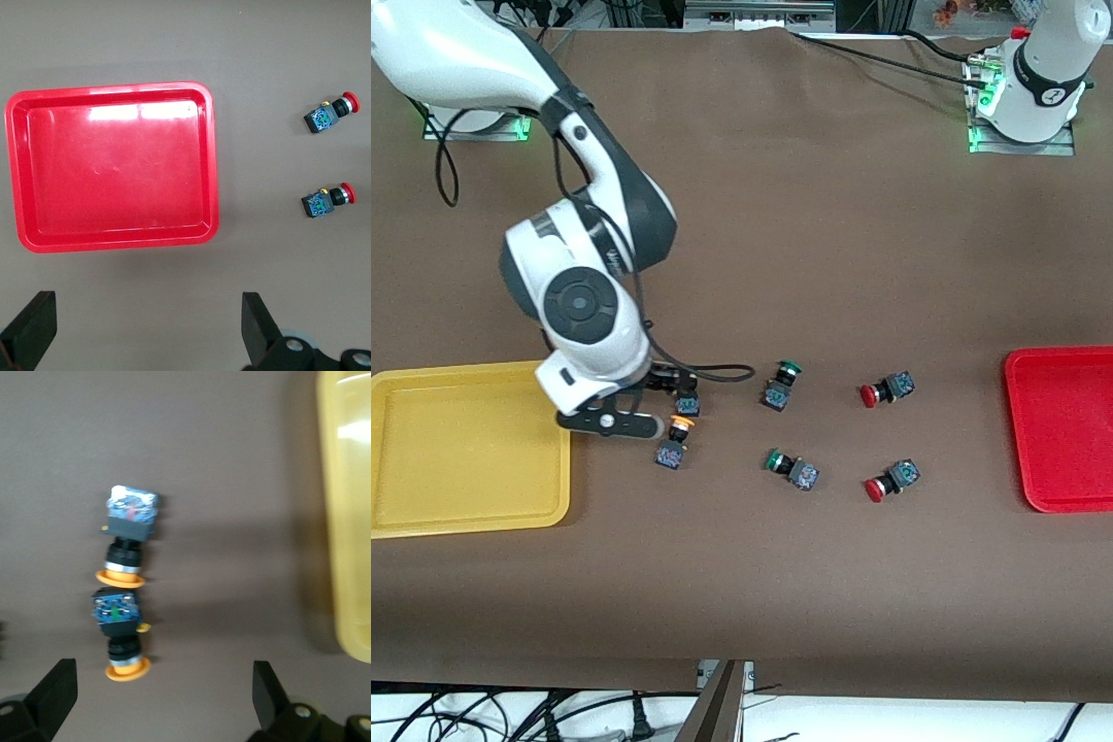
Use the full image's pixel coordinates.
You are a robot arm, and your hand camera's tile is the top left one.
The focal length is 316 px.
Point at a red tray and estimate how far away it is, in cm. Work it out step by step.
Location: (22, 177)
Edge pixels: (11, 173), (216, 161)
Size in the image = sqrt((216 - 11)^2 + (173 - 161)^2) = 205 px
Physical size: about 33.3 cm
Distance from the camera = focal length * physical size / size in the image = 316 * 33.3 / 205 = 51.3 cm
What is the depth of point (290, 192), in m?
0.55
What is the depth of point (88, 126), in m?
0.53
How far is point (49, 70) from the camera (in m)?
0.52
